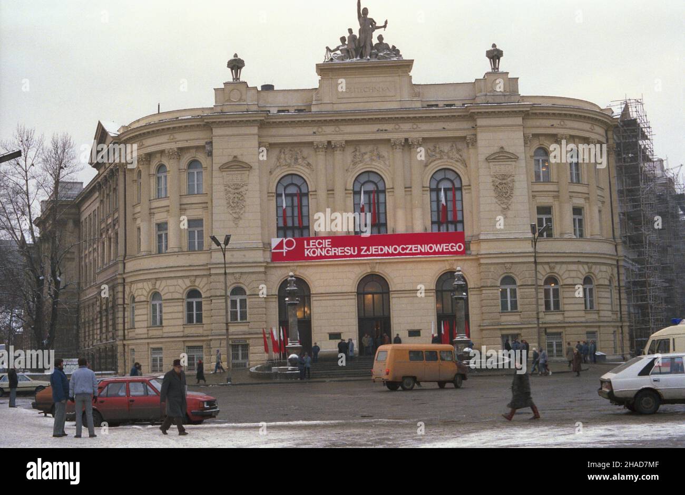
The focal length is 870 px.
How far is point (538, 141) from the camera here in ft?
186

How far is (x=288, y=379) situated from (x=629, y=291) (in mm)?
28838

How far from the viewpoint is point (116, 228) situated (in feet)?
212

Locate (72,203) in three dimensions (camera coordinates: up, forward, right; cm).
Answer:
(371, 7362, -2276)

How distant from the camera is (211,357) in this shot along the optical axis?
54.5m

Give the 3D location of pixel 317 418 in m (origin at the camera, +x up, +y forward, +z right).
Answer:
(-4.83, 24.67, -0.71)

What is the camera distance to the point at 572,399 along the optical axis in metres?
28.5

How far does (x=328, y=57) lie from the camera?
5631 centimetres

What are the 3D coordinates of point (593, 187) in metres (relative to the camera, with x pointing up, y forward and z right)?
(3.97, 57.50, 16.49)

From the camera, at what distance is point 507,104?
54969 millimetres

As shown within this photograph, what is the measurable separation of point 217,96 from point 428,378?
27344 mm

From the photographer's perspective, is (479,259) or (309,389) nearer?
(309,389)

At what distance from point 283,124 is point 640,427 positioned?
4017 centimetres

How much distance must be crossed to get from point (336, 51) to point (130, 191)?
17.1 metres

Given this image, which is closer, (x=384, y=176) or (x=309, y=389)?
(x=309, y=389)

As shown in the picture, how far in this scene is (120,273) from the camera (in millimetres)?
60062

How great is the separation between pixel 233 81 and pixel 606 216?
2644 centimetres

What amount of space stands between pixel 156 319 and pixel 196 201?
8.16 metres

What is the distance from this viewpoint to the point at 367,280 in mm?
55125

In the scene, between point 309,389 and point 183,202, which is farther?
point 183,202

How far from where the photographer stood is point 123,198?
201ft
